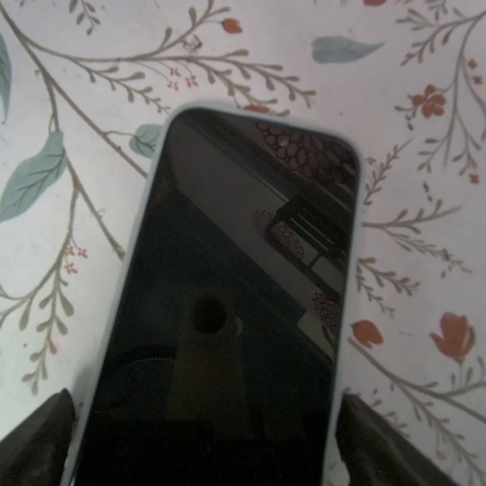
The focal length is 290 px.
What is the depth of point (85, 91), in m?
0.115
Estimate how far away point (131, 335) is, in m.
0.101
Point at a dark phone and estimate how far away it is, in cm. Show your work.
Position in the image: (207, 419)
Edges: (118, 305), (338, 336)
Size in pixels = √((338 - 118)² + (336 - 305)²) = 222 px
True size ≈ 8.0 cm
Distance from the camera = focal length · true size / size in pixels = 290 · 8.0 / 222 = 10.5 cm
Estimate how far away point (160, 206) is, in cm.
10.8
